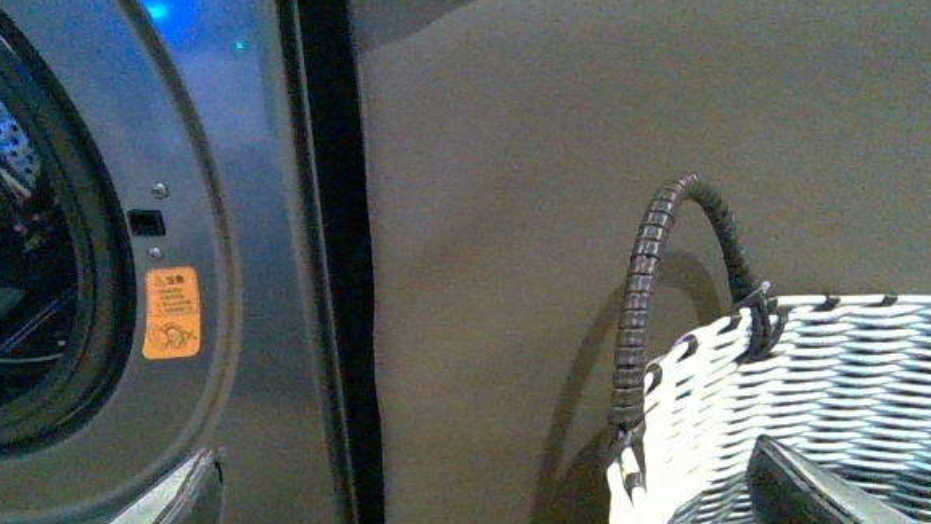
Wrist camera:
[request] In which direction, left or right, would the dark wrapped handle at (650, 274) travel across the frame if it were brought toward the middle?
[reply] Left
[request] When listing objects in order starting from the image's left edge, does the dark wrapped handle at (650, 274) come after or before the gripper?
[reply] After
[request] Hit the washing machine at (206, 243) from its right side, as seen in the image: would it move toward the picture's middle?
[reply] No
